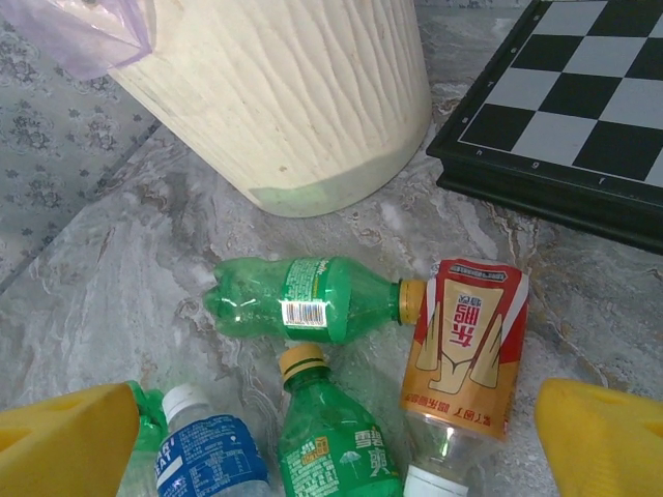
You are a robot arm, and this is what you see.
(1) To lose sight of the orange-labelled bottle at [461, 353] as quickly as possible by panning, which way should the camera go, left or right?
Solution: left
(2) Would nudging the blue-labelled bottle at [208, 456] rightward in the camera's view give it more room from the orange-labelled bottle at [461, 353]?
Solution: no
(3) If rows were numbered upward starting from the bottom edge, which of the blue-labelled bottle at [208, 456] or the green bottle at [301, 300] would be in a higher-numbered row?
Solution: the green bottle
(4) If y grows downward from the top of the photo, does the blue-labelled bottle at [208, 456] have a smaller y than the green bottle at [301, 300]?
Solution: no
